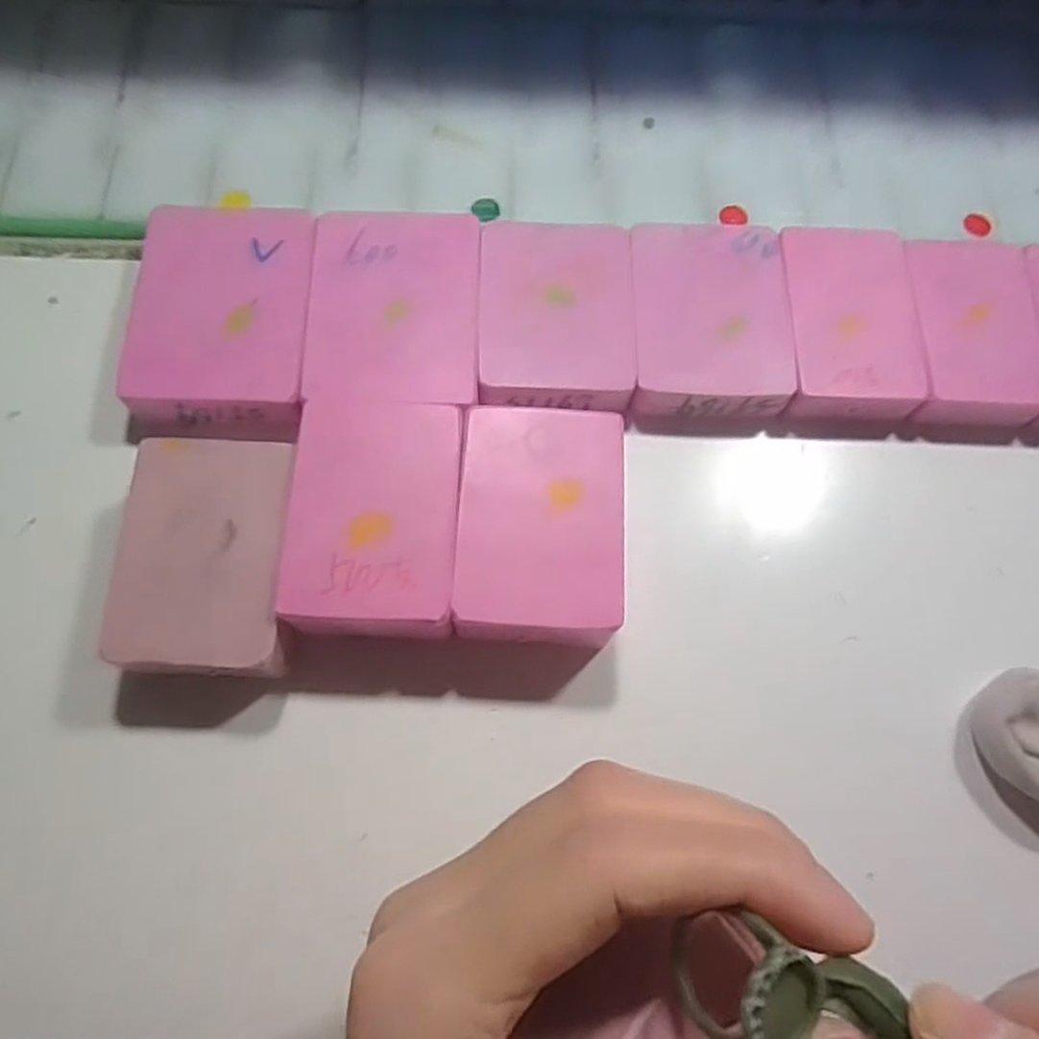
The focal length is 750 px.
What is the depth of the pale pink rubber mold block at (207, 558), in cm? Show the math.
Endpoints: (195, 437), (195, 673)
Actual size ≈ 7.2 cm
Size in the image = 673 - 437 = 236 px
Distance from the camera = focal length · actual size / size in the image = 750 · 7.2 / 236 = 22.9 cm
